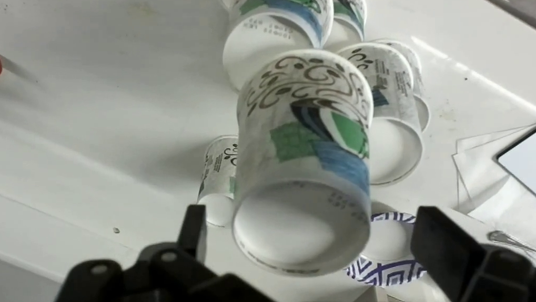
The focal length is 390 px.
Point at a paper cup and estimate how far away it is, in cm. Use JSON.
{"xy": [302, 224], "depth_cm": 19.5}
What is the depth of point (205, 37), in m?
0.46
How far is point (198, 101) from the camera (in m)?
0.51
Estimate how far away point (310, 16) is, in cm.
24.5
